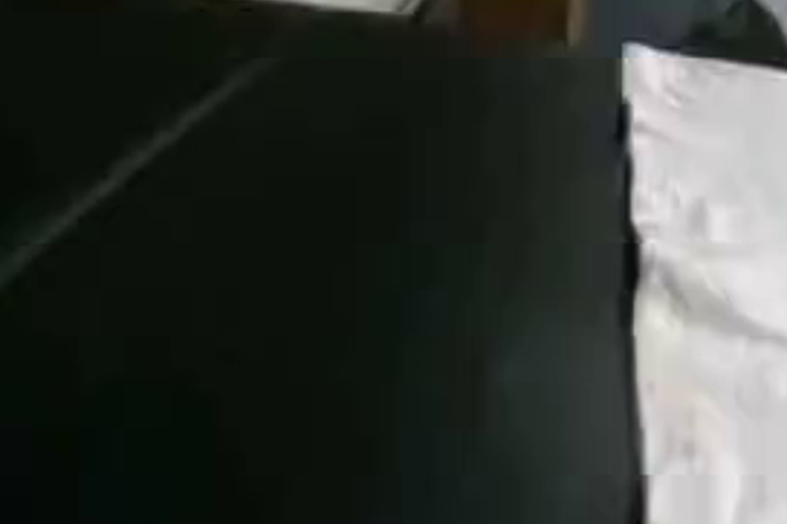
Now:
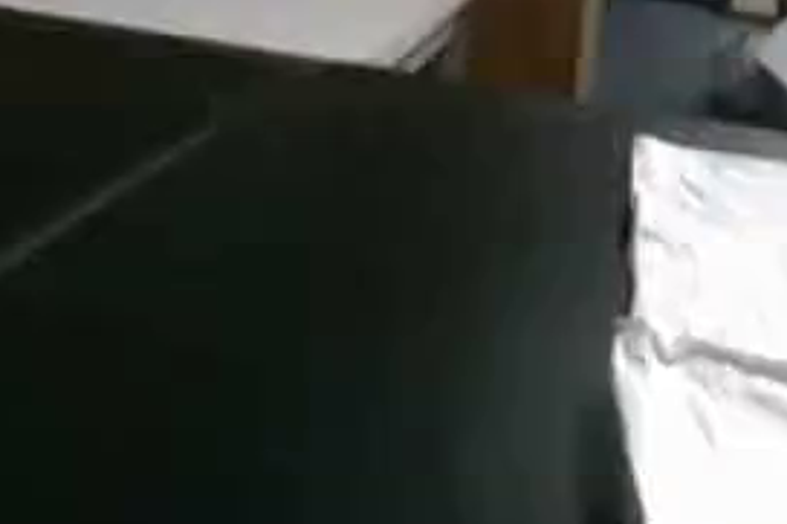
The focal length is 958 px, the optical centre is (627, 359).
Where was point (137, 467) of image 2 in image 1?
[223, 385]
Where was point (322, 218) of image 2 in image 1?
[350, 164]
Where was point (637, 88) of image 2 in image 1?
[624, 19]
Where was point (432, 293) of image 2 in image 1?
[456, 231]
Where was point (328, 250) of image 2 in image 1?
[359, 193]
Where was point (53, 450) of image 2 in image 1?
[150, 372]
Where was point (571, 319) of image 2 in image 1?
[582, 251]
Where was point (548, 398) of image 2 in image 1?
[566, 320]
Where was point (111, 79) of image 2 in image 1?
[135, 34]
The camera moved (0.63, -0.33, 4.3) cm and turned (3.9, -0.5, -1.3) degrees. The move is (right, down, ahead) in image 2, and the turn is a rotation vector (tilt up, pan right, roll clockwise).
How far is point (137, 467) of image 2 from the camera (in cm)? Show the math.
Match in image 1: (223, 385)
Lens distortion: small
Without the rotation = (223, 385) rotated by (-3.9, 0.5, 1.3) degrees = (230, 441)
Parallax in x = 230 - 137 = 93 px
Pixels from centre = 230 - 627 = -397 px
Depth = (focal length * move right - pixels from centre * move ahead) / parallax = (958 * 0.63 - (-397) * 4.3) / 93 = (603.54 - (-1707.1)) / 93 = 2310.64 / 93 = 24.8 cm
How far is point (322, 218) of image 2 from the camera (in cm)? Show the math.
Match in image 1: (350, 164)
Lens distortion: small
Without the rotation = (350, 164) rotated by (-3.9, 0.5, 1.3) degrees = (366, 225)
Parallax in x = 366 - 322 = 44 px
Pixels from centre = 366 - 627 = -261 px
Depth = (focal length * move right - pixels from centre * move ahead) / parallax = (958 * 0.63 - (-261) * 4.3) / 44 = (603.54 - (-1122.3)) / 44 = 1725.84 / 44 = 39.2 cm
